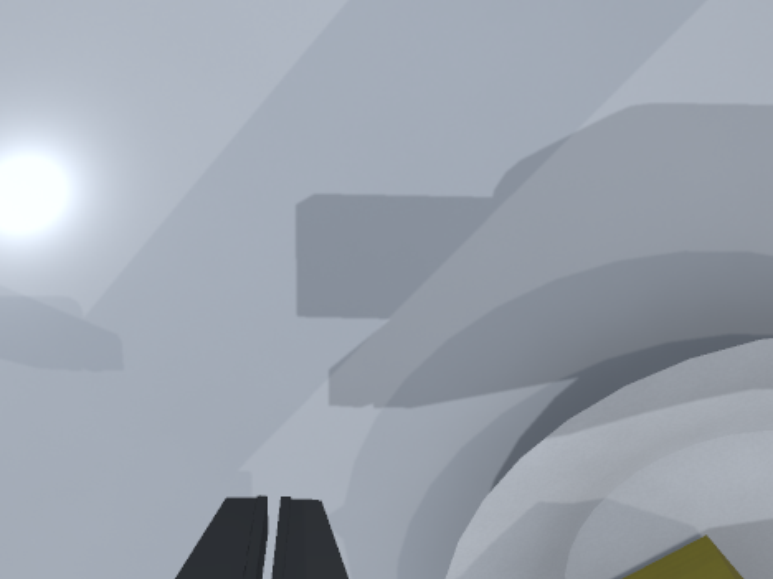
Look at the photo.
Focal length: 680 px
**Question:** What forward distance along the approach axis separates the fingertips from the plate located at column 666, row 490, in centimetres? No need to be exact. Tell me briefly.
**Answer:** Something like 3 centimeters.

**Question:** Say how the jaws should travel, in their own frame, to arrive at point column 73, row 109. I need it in centimetres. No need to be exact. Answer in a sentence.
**Answer:** It's 4 centimeters to the left, 7 centimeters up and 3 centimeters forward.

**Question:** Tell me whether the plate located at column 666, row 490 sits left of the fingers. (yes/no)
**Answer:** no

